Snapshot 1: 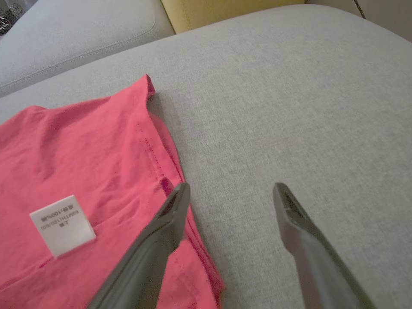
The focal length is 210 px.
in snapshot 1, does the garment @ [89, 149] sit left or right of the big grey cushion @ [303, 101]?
Left
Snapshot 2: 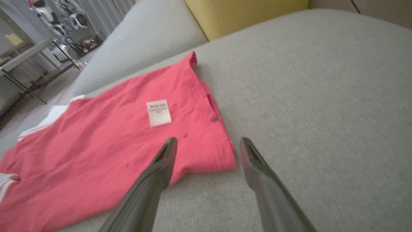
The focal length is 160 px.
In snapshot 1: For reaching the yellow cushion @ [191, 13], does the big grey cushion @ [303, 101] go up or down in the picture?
Up
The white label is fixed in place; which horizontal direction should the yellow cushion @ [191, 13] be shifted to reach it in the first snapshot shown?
Left
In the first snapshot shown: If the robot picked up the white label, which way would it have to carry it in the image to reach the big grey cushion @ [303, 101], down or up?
Up
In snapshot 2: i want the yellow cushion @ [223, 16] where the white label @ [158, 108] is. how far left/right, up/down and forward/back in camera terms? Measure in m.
Left by 0.112 m, down by 0.298 m, back by 0.249 m
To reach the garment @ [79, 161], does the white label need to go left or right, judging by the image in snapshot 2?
Left
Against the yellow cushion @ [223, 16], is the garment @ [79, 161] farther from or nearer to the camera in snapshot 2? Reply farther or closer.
Closer
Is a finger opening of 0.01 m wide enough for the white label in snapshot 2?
No
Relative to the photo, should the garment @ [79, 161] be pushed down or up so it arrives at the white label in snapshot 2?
Up
